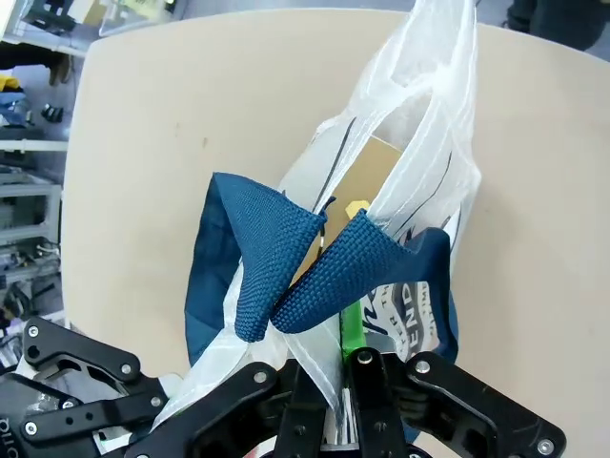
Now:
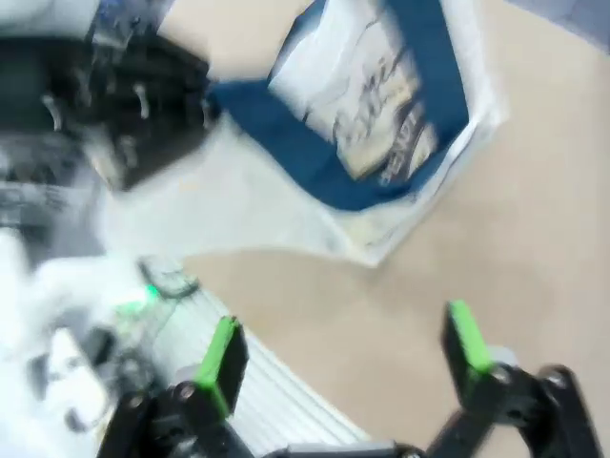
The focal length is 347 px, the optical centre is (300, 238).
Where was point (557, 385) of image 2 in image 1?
on the gripper
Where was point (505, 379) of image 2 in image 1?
on the gripper
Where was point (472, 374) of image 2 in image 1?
on the gripper
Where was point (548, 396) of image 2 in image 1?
on the gripper
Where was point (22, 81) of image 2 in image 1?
moved
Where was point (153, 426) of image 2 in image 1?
on the gripper
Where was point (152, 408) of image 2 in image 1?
on the gripper
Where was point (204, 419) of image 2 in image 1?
on the gripper
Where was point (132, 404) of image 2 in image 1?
on the gripper
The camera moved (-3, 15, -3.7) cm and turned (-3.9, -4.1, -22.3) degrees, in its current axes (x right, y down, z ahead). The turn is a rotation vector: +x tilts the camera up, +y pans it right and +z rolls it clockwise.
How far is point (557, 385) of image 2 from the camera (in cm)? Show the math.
Match in image 1: it moves with the camera, so can't triangulate
Depth by eye ~ 7.2 cm
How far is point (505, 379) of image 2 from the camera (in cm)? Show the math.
Match in image 1: it moves with the camera, so can't triangulate
Depth by eye ~ 7.8 cm
